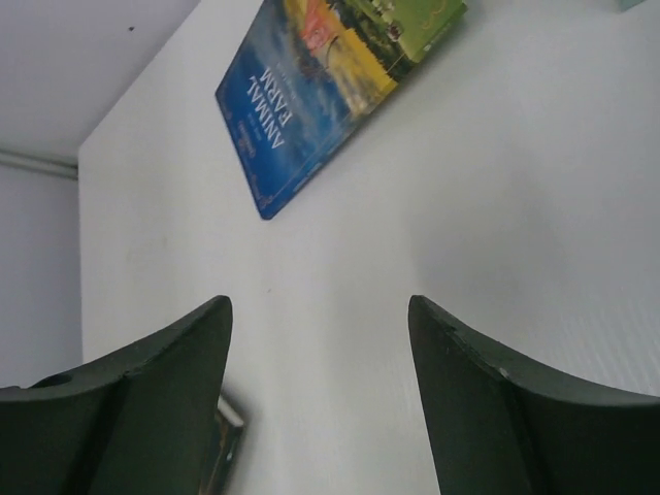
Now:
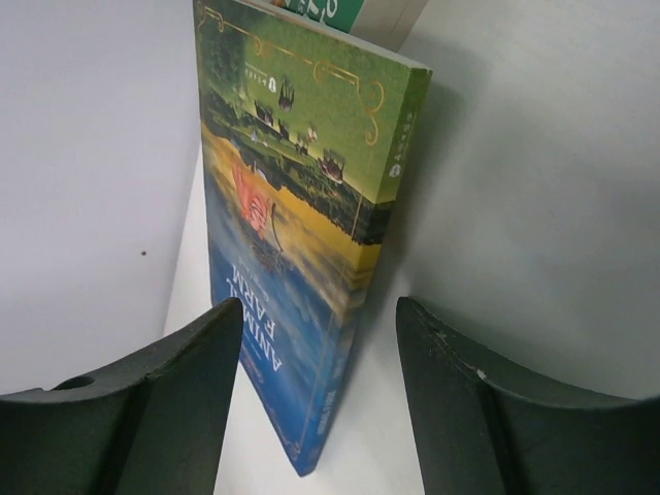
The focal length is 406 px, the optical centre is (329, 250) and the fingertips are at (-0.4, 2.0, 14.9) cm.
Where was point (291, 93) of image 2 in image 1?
out of view
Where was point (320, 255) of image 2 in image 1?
[358, 78]
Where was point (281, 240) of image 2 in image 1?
[330, 61]
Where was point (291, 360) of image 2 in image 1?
[294, 140]
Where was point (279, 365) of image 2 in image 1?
[281, 144]
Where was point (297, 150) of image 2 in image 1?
[374, 11]
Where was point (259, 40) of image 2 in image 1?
out of view
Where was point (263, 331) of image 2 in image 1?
[275, 120]
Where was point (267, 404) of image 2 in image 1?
[250, 172]
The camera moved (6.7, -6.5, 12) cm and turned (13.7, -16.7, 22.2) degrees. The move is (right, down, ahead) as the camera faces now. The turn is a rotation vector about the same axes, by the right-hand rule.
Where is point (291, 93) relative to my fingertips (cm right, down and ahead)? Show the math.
Match in image 1: out of view, so can't triangulate
Depth ~ 14.2 cm
Right of the camera = (x - centre x) * depth / focal length = (291 - 329) * 14.2 / 406 = -1.3 cm
Down from the camera = (y - centre y) * depth / focal length = (93 - 250) * 14.2 / 406 = -5.5 cm
Offset = (right, down, depth) - fingertips = (-1.3, -5.5, 14.2) - (-0.4, 2.0, 14.9) = (-0.9, -7.5, -0.7) cm
If I closed now, would that point be between the fingertips? no
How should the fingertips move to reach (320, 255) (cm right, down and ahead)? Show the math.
Match in image 1: (358, 78)
Lens distortion: small
Corrected for the turn = (358, 78) rotated by (-13.7, 16.7, -22.2) degrees = (425, 157)
Shift in x = 425 - 320 = 105 px
Pixels from centre = 425 - 329 = 96 px
Depth = (focal length * move right - pixels from centre * move ahead) / shift = (406 * 6.7 - 96 * 12) / 105 = (2720.2 - 1152) / 105 = 1568.2 / 105 = 14.9 cm
Right of the camera = (x - centre x) * depth / focal length = (320 - 329) * 14.9 / 406 = -0.3 cm
Down from the camera = (y - centre y) * depth / focal length = (255 - 250) * 14.9 / 406 = 0.2 cm
Offset = (right, down, depth) - fingertips = (-0.3, 0.2, 14.9) - (-0.4, 2.0, 14.9) = (0.1, -1.8, 0.0) cm
If I closed now, would that point be between the fingertips? maybe
